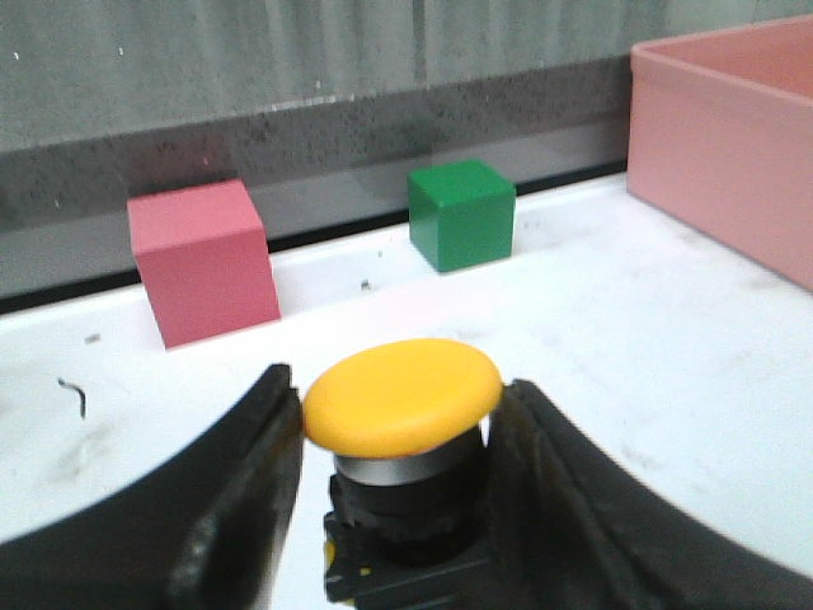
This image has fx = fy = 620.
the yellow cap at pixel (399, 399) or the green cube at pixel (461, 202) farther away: The green cube.
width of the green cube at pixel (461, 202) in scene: 0.07 m.
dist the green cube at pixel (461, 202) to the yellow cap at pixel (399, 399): 0.25 m.
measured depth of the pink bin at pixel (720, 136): 0.36 m.
